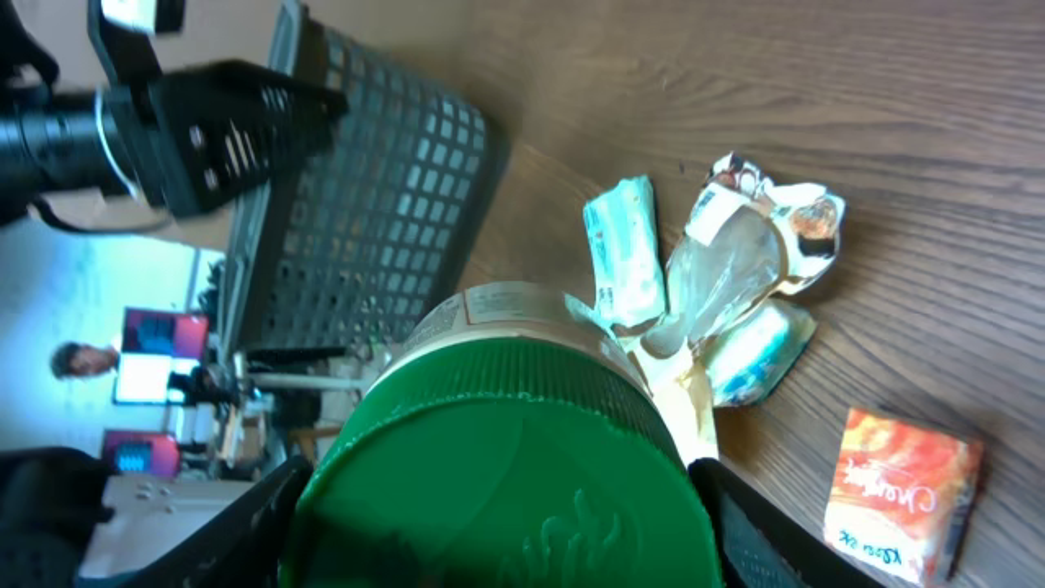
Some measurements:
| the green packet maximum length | 7.3 cm |
